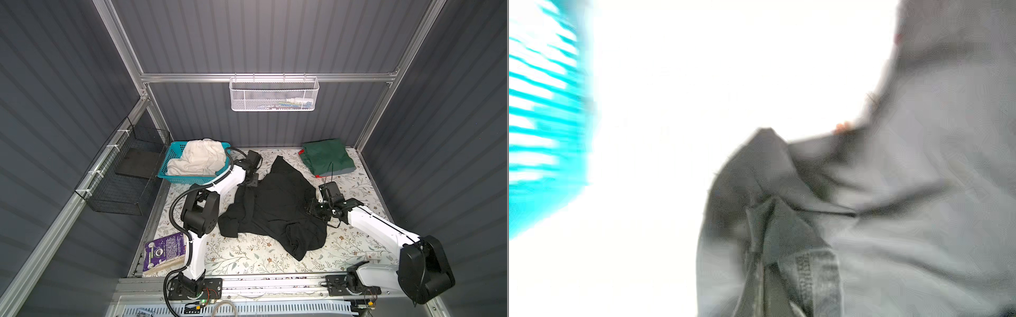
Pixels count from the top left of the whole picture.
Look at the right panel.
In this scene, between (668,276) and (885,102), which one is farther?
(668,276)

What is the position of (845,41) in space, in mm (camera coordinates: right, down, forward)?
(69, -91, 149)

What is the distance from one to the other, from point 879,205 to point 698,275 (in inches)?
6.48

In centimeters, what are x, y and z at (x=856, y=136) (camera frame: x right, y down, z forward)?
(7.6, -1.7, 14.6)

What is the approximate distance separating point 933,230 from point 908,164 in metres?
0.049

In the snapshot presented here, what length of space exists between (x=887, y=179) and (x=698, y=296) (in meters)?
0.188

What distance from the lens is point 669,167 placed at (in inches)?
6.42

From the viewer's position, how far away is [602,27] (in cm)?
16.3

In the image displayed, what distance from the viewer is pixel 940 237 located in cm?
13.2

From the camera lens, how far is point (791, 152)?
0.507 ft

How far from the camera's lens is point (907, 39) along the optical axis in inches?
5.64

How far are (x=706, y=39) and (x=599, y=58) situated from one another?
0.102 m

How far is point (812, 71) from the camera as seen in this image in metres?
0.151

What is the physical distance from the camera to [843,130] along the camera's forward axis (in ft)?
0.489

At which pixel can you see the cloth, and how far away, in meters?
(920, 192), 0.132 meters

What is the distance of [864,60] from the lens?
147mm

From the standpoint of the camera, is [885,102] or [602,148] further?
[602,148]
